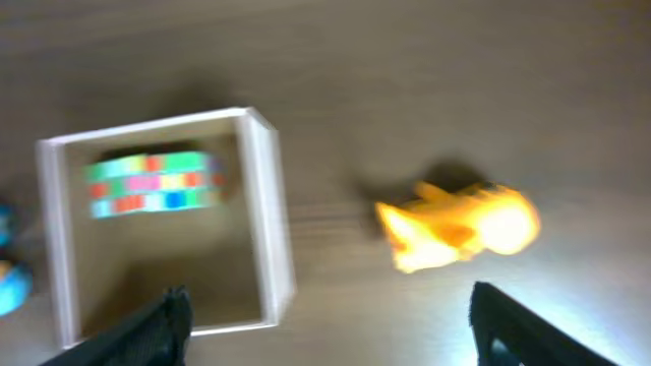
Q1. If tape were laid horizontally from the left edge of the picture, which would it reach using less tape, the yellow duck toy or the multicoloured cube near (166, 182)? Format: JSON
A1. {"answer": "the multicoloured cube"}

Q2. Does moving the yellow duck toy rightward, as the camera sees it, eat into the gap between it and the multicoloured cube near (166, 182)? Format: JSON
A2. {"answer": "no"}

